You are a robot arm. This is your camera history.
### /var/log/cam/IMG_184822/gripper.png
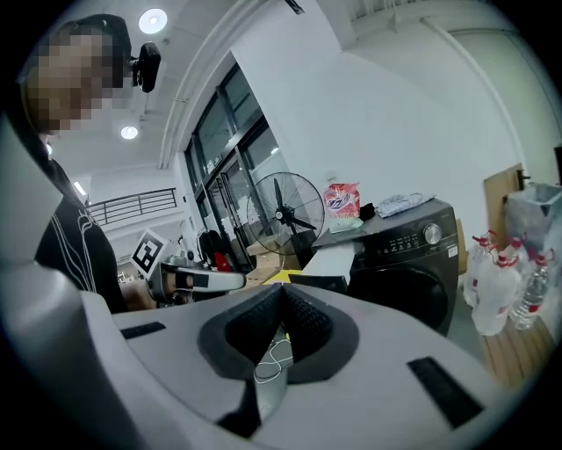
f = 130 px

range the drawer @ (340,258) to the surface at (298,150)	1.230 meters.
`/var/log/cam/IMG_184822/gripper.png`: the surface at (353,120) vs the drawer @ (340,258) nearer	The drawer @ (340,258).
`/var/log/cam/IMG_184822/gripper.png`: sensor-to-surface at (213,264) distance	3.047 meters.
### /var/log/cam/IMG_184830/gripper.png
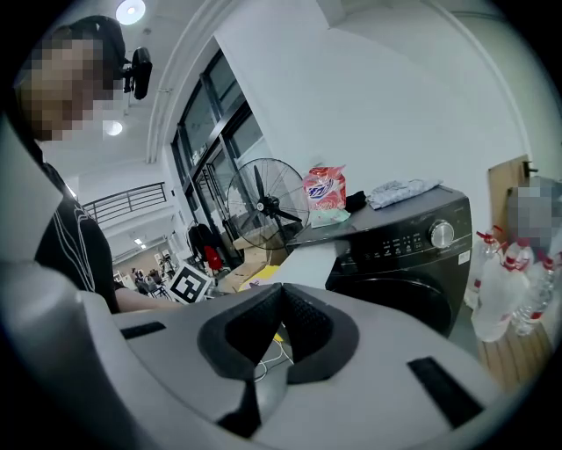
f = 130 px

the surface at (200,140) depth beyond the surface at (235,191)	0.542 meters.
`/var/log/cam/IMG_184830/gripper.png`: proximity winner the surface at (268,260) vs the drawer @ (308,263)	The drawer @ (308,263).
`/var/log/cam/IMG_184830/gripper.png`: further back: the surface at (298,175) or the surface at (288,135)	The surface at (288,135).
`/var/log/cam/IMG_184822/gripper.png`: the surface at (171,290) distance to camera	0.155 meters.
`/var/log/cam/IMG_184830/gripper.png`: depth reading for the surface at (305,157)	1.111 meters.
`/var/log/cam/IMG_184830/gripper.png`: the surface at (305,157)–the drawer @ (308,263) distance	1.014 meters.
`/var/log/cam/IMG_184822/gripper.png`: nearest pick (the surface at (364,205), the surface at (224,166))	The surface at (364,205).
